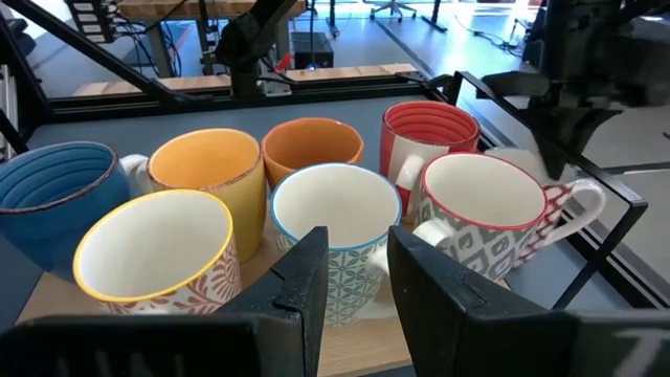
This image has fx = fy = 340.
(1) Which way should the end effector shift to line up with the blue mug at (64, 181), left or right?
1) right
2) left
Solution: 2
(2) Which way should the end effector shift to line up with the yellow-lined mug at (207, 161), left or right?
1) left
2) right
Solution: 1
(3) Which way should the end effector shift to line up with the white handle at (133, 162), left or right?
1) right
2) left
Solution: 2
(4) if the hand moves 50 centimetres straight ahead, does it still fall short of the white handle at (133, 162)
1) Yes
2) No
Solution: 2
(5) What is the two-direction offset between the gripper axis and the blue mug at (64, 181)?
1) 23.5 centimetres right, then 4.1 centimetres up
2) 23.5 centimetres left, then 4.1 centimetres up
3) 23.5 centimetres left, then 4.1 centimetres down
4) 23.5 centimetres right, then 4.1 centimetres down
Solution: 3
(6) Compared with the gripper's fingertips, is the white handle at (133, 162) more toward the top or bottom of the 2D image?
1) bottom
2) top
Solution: 2
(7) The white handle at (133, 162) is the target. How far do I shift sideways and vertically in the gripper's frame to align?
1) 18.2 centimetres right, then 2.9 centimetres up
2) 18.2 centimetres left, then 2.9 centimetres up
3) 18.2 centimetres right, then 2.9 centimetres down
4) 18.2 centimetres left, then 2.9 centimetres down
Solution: 4
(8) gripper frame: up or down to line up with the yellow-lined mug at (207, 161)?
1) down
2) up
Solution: 1
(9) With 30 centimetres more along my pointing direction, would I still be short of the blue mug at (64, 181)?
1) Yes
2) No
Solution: 2
